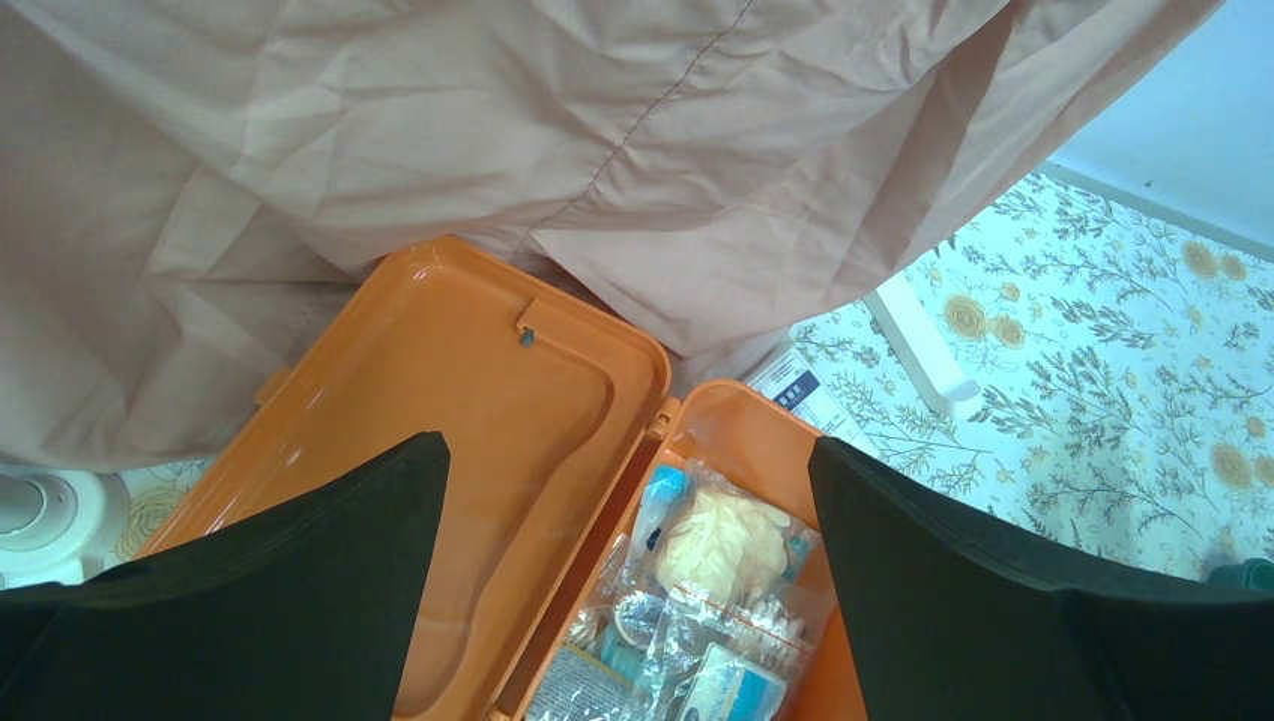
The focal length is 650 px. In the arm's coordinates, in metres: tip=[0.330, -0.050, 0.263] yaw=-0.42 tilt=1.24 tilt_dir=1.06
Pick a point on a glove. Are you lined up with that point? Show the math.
Glove: pixel (723, 549)
Where the gripper would land if lowered straight down: (552, 523)
Error right in the image ≈ 0.112 m
Error up in the image ≈ -0.004 m
Image right, in the arm's axes = (cos(yaw), sin(yaw)) = (cos(-0.42), sin(-0.42)) = (0.913, -0.408)
Image up, in the arm's axes = (-sin(yaw), cos(yaw)) = (0.408, 0.913)
Move = error right × image right + error up × image up = 0.112 × (0.913, -0.408) + (-0.004) × (0.408, 0.913) = (0.101, -0.049) m
Goal = tip + move = (0.330, -0.050) + (0.101, -0.049) = (0.431, -0.099) m
Length of the move = √(0.101² + (-0.049)²) = 0.112 m
Lined up (within 0.02 m)? 0.112 ≥ 0.02, so no
